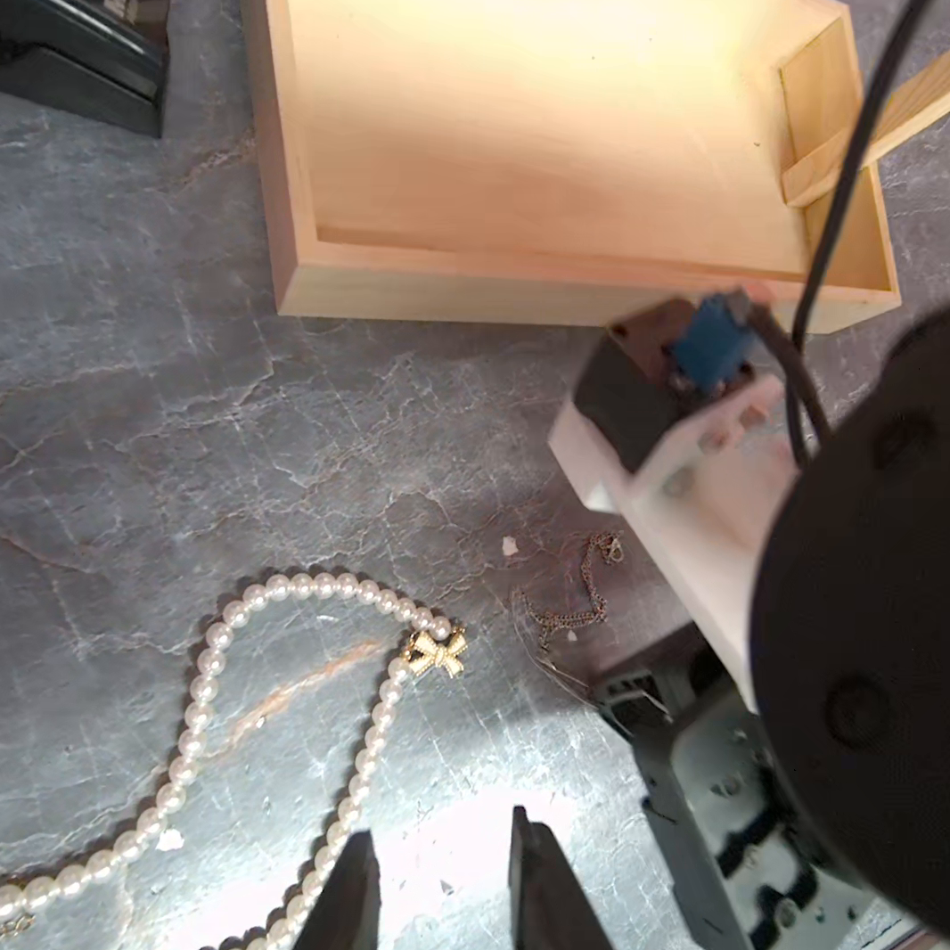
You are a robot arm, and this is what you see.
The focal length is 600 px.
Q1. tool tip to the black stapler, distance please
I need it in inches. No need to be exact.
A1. 8

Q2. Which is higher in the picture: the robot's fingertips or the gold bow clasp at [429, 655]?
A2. the gold bow clasp at [429, 655]

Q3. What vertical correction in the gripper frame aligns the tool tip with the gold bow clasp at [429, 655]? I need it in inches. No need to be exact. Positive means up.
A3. -2

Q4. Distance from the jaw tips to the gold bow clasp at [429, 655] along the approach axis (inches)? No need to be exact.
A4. 4

